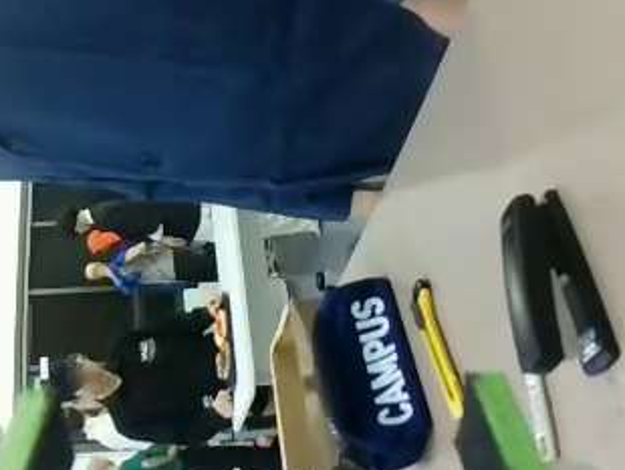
130 cm — is point (277, 19) closer than that to the camera? Yes or no?

yes

40 cm — is point (349, 57) closer than that to the camera? Yes or no?

no

100 cm — is point (15, 73) closer than that to the camera? Yes or no?

yes

30 cm — is point (454, 287) closer than that to the camera? Yes or no?

no

200 cm — is point (329, 331) closer than that to the camera? Yes or no?

yes

20 cm — is point (531, 388) closer than that to the camera? Yes or no?

no

Give me the range from the camera to point (428, 376). No need to be exact. Reply in plain English.

Along the camera's viewing axis, point (428, 376) is 70 cm out.

If I drew a straight line from point (454, 287) to point (329, 331), how long would it be? No need to be exact. Reply in plain English.

Taking depth into account, point (454, 287) and point (329, 331) are 19 cm apart.

